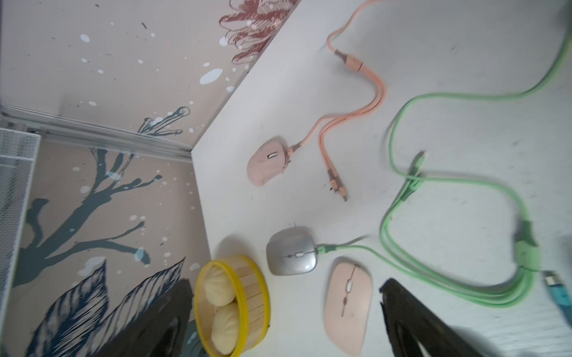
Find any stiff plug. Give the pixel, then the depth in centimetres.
(325, 248), 31.5 cm

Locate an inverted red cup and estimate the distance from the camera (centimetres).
I can't find the inverted red cup in this picture.

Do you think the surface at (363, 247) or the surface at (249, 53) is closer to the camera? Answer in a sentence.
Comparing the surface at (363, 247) and the surface at (249, 53), the smaller distance from the camera belongs to the surface at (363, 247).

